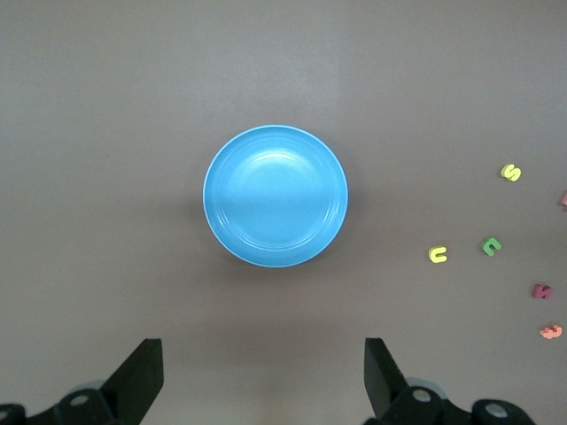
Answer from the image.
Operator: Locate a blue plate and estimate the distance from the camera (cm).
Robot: column 275, row 195, 48.1 cm
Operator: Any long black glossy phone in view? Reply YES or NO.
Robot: NO
